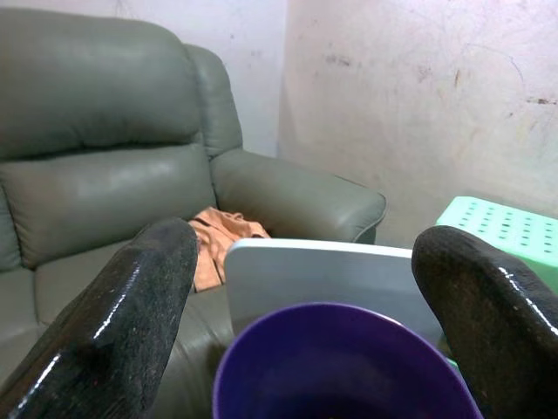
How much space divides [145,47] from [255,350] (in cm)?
84.6

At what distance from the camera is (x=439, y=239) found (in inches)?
3.58

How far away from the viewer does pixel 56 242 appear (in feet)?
2.748

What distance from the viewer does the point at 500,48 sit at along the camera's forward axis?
880 millimetres

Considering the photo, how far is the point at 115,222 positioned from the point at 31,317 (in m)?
0.293

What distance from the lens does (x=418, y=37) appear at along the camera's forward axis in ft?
3.379

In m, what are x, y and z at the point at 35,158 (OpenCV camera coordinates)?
(-0.605, -0.123, 0.848)

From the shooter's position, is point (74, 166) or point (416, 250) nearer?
point (416, 250)

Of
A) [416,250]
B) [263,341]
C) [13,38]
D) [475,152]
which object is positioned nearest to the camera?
[416,250]

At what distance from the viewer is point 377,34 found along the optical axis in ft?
3.713

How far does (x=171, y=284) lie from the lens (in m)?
0.080

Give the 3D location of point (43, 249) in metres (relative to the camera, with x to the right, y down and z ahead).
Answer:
(-0.573, 0.096, 0.831)

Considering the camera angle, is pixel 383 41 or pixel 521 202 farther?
pixel 383 41

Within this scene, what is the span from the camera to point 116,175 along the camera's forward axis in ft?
2.968

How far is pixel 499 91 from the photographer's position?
900 millimetres

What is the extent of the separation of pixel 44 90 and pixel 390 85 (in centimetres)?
96.4

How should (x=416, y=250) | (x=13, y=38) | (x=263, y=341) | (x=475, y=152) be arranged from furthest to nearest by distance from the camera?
(x=475, y=152) > (x=13, y=38) > (x=263, y=341) > (x=416, y=250)

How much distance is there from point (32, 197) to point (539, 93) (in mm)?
1231

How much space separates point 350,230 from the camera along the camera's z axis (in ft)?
2.661

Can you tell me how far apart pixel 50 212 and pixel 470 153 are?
1101 mm

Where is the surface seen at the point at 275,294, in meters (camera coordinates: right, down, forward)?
(-0.013, 0.138, 0.566)

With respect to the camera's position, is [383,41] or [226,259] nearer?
[226,259]

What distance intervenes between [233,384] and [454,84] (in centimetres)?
95.5
